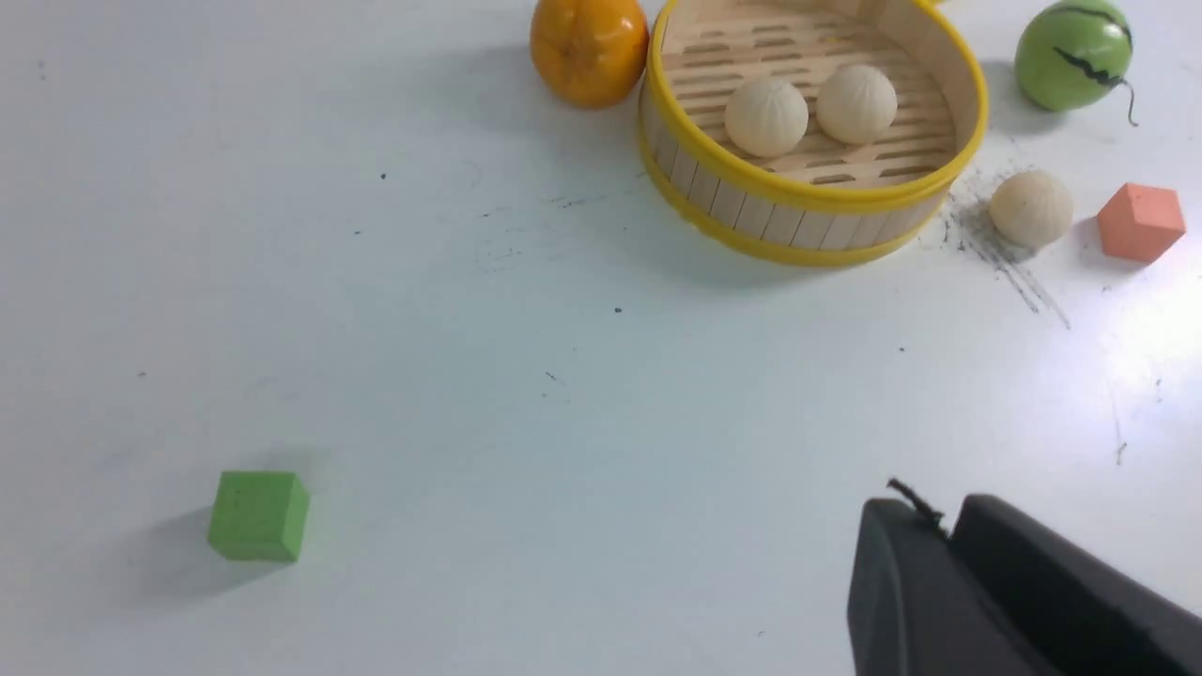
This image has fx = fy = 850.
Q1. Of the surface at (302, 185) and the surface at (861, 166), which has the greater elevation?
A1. The surface at (861, 166).

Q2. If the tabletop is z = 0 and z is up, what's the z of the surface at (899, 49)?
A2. Roughly 0.036 meters.

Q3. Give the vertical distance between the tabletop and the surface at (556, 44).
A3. Roughly 0.056 meters.

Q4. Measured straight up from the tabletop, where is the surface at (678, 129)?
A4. Roughly 0.063 meters.

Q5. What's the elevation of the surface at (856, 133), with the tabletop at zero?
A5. Roughly 0.046 meters.

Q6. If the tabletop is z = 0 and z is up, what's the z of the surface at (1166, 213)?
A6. Roughly 0.034 meters.

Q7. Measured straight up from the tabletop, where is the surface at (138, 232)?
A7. Roughly 0.000 meters.

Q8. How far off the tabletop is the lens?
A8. Roughly 0.439 meters.

